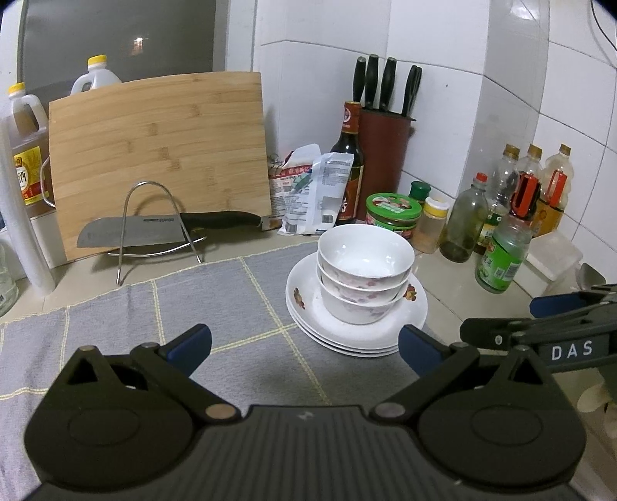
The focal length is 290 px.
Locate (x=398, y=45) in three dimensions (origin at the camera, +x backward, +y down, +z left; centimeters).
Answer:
(-46.5, -45.3, -19.9)

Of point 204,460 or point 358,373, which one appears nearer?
point 204,460

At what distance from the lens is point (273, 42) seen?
1.467 ft

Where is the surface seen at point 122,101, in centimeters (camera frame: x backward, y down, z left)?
(-33.0, -24.3, 28.2)

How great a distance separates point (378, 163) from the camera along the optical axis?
51.8 centimetres

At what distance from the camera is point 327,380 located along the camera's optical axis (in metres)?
0.279

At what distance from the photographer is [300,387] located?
27.1cm

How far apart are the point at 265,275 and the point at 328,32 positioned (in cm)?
48.2

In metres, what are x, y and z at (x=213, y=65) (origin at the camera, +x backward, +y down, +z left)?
(-0.486, -0.406, 0.193)

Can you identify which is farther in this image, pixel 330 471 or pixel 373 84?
pixel 373 84

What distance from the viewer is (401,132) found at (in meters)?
0.493

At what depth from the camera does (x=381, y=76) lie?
1.667 feet

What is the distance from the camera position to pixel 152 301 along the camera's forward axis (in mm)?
360

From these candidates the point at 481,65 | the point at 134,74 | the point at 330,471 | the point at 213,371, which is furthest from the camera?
the point at 134,74

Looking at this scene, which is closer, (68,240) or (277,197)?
(68,240)

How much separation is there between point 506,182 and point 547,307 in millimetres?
408

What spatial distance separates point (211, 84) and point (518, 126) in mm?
644

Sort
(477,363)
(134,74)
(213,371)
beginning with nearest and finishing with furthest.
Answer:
(477,363)
(213,371)
(134,74)

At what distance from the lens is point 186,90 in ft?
1.221

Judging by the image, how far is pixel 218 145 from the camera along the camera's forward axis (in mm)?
420

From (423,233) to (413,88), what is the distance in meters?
0.284

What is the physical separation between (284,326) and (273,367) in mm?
61

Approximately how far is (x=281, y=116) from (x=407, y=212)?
299 mm
